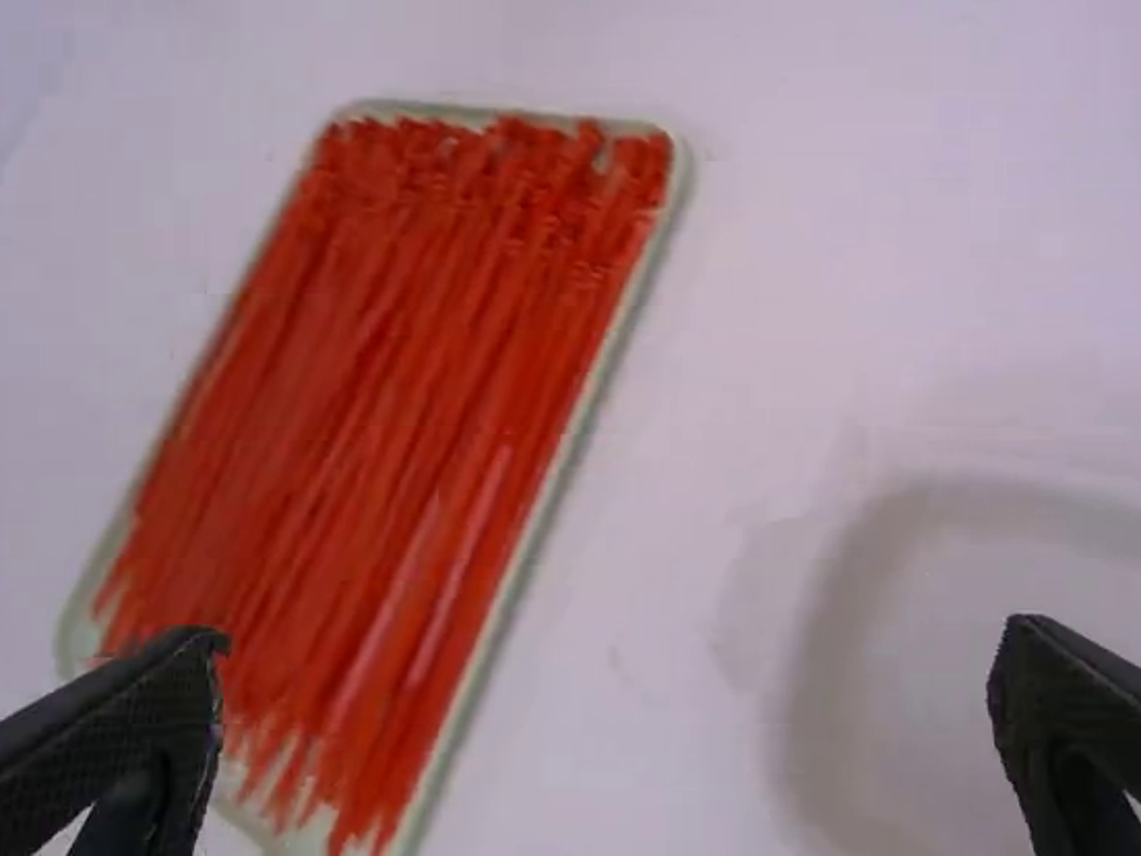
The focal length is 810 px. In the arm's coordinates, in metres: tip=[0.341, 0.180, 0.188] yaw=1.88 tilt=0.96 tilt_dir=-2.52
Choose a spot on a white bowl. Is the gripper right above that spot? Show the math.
White bowl: at (1018, 588)
Going straight down, the gripper lands at: (875, 722)
Offset right in the picture ≈ 0.052 m
Offset up in the picture ≈ 0.041 m
Picture right, in the arm's axes = (cos(yaw), sin(yaw)) = (cos(1.88), sin(1.88)) = (-0.304, 0.953)
Picture up, in the arm's axes = (-sin(yaw), cos(yaw)) = (-0.953, -0.304)
Move = offset right * picture right + offset up * picture up = 0.052 * (-0.304, 0.953) + 0.041 * (-0.953, -0.304) = (-0.055, 0.037) m
Goal = tip + move = (0.341, 0.180) + (-0.055, 0.037) = (0.286, 0.217) m
Distance to move = sqrt((-0.055)^2 + 0.037^2) = 0.066 m
Lined up (within 0.02 m)? 0.066 >= 0.02, so no
